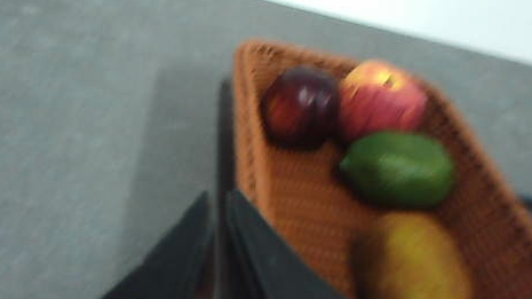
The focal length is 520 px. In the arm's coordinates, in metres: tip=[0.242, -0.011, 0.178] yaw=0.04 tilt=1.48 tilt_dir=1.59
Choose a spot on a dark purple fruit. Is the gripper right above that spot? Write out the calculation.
Dark purple fruit: pixel (301, 107)
Going straight down, the gripper lands: below the picture
Gap right in the picture: about 0.084 m
Gap up in the picture: about 0.249 m
Picture right, in the arm's axes = (cos(yaw), sin(yaw)) = (cos(0.04), sin(0.04)) = (0.999, 0.040)
Picture up, in the arm's axes = (-sin(yaw), cos(yaw)) = (-0.040, 0.999)
Move = gap right * picture right + gap up * picture up = 0.084 * (0.999, 0.040) + 0.249 * (-0.040, 0.999) = (0.074, 0.252) m
Target = tip + move = (0.242, -0.011) + (0.074, 0.252) = (0.316, 0.241) m
Length of the move = sqrt(0.074^2 + 0.252^2) = 0.263 m
Lined up (within 0.02 m)? 0.263 >= 0.02, so no
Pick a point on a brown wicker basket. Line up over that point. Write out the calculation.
Brown wicker basket: pixel (299, 201)
Going straight down, the gripper lands: below the picture
Gap right in the picture: about 0.090 m
Gap up in the picture: about 0.200 m
Picture right, in the arm's axes = (cos(yaw), sin(yaw)) = (cos(0.04), sin(0.04)) = (0.999, 0.040)
Picture up, in the arm's axes = (-sin(yaw), cos(yaw)) = (-0.040, 0.999)
Move = gap right * picture right + gap up * picture up = 0.090 * (0.999, 0.040) + 0.200 * (-0.040, 0.999) = (0.082, 0.203) m
Target = tip + move = (0.242, -0.011) + (0.082, 0.203) = (0.324, 0.192) m
Length of the move = sqrt(0.082^2 + 0.203^2) = 0.219 m
Lined up before moving (within 0.02 m)? 0.219 >= 0.02, so no
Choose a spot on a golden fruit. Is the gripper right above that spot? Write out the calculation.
Golden fruit: pixel (414, 273)
Going straight down, the gripper lands: below the picture
Gap right in the picture: about 0.130 m
Gap up in the picture: about 0.108 m
Picture right, in the arm's axes = (cos(yaw), sin(yaw)) = (cos(0.04), sin(0.04)) = (0.999, 0.040)
Picture up, in the arm's axes = (-sin(yaw), cos(yaw)) = (-0.040, 0.999)
Move = gap right * picture right + gap up * picture up = 0.130 * (0.999, 0.040) + 0.108 * (-0.040, 0.999) = (0.126, 0.113) m
Target = tip + move = (0.242, -0.011) + (0.126, 0.113) = (0.368, 0.102) m
Length of the move = sqrt(0.126^2 + 0.113^2) = 0.169 m
Lined up (within 0.02 m)? 0.169 >= 0.02, so no
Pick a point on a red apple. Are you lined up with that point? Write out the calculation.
Red apple: pixel (381, 99)
Going straight down, the gripper lands: below the picture
Gap right in the picture: about 0.145 m
Gap up in the picture: about 0.259 m
Picture right, in the arm's axes = (cos(yaw), sin(yaw)) = (cos(0.04), sin(0.04)) = (0.999, 0.040)
Picture up, in the arm's axes = (-sin(yaw), cos(yaw)) = (-0.040, 0.999)
Move = gap right * picture right + gap up * picture up = 0.145 * (0.999, 0.040) + 0.259 * (-0.040, 0.999) = (0.134, 0.265) m
Target = tip + move = (0.242, -0.011) + (0.134, 0.265) = (0.376, 0.254) m
Length of the move = sqrt(0.134^2 + 0.265^2) = 0.297 m
Lined up (within 0.02 m)? 0.297 >= 0.02, so no
